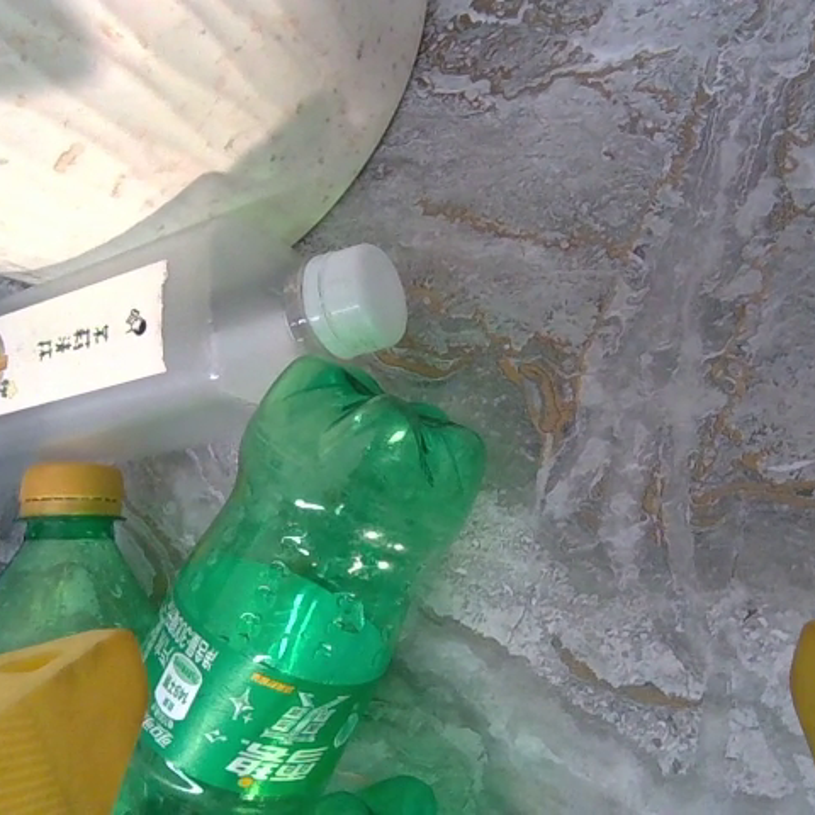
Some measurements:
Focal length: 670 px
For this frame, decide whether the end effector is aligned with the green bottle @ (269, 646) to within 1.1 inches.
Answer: no
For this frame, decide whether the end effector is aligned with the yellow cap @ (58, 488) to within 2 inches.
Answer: no
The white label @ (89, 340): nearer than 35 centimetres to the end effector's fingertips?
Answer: yes
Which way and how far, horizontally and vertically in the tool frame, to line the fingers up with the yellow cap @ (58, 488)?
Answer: 12.8 centimetres left, 4.0 centimetres down
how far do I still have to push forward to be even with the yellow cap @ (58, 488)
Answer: approx. 10.8 centimetres
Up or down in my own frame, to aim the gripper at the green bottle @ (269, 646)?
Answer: down
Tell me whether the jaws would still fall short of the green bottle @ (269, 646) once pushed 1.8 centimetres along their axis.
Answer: yes
